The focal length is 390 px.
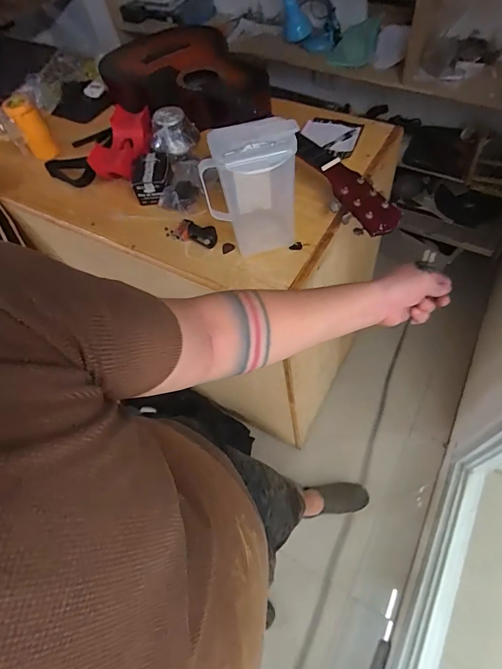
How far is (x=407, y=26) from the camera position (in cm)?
134.5

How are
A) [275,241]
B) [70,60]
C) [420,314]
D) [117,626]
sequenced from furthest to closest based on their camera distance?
[70,60] > [275,241] > [420,314] > [117,626]

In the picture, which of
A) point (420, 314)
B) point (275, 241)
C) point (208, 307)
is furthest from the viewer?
point (275, 241)

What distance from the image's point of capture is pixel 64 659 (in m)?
0.205

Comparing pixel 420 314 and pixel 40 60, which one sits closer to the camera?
pixel 420 314

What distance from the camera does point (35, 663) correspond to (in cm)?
19.2

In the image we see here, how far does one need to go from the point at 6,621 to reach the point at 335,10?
1964 millimetres

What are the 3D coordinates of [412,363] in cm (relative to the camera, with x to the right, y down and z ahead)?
(65.4, 11.4, 150.0)

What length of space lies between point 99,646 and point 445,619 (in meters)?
1.259

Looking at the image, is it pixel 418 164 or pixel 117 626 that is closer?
pixel 117 626

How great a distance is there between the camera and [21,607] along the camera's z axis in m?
0.189

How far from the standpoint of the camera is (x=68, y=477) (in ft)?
0.696

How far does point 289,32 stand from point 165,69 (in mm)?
894

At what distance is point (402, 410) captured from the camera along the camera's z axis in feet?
4.846

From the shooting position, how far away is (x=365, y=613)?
1214 millimetres

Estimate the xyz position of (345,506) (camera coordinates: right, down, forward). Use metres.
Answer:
(0.324, 0.575, 1.295)

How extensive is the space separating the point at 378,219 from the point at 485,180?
1.236m

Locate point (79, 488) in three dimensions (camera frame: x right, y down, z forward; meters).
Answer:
(-0.088, 0.080, 0.217)

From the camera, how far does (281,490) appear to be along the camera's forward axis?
0.740 metres

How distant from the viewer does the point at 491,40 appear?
53.14 inches

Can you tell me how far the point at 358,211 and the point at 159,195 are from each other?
42.0cm

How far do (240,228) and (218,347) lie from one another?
15.39 inches

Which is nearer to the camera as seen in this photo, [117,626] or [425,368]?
[117,626]
